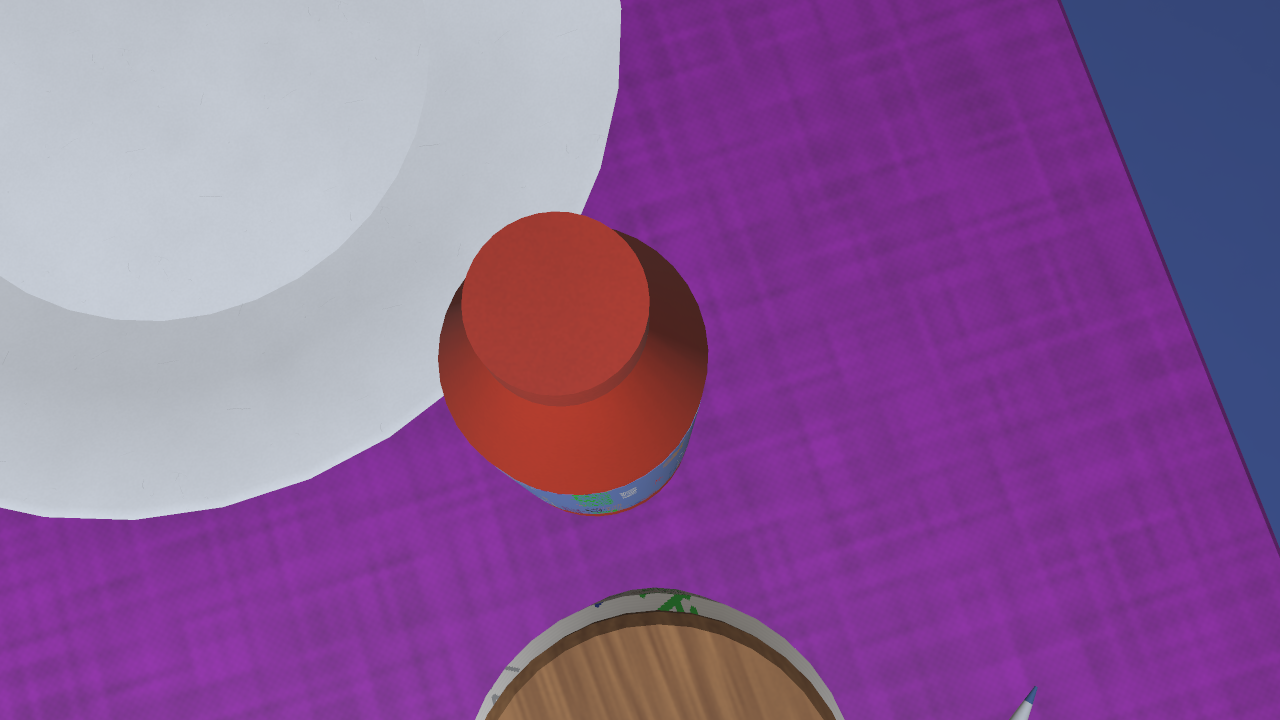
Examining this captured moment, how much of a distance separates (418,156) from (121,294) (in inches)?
3.65

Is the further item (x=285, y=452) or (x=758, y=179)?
(x=758, y=179)

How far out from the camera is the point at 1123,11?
1.286 meters

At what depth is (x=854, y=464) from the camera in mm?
355

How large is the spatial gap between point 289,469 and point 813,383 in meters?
0.145

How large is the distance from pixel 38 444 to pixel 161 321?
0.152 feet

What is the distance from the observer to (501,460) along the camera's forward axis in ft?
0.796

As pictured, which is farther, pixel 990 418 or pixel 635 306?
pixel 990 418

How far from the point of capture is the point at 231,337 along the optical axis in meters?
0.355

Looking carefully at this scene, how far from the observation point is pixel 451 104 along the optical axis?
1.203 ft

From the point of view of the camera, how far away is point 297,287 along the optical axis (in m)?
0.360

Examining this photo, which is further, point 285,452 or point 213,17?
point 213,17

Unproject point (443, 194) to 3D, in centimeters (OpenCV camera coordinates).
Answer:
(-5.6, -4.7, 36.0)

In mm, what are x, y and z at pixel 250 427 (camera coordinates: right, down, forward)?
(-105, 18, 341)

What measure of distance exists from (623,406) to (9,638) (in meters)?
0.221

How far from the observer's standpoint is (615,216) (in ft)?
1.206

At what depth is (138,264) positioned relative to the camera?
362 mm

